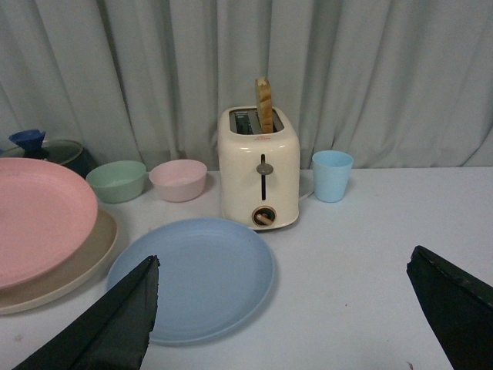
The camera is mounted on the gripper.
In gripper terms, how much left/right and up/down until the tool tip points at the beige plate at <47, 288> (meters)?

left 0.284m, down 0.259m

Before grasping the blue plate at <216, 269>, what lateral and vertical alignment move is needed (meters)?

left 0.053m, down 0.258m

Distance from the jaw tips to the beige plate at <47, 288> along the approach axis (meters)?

0.217m

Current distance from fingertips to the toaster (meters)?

0.359m

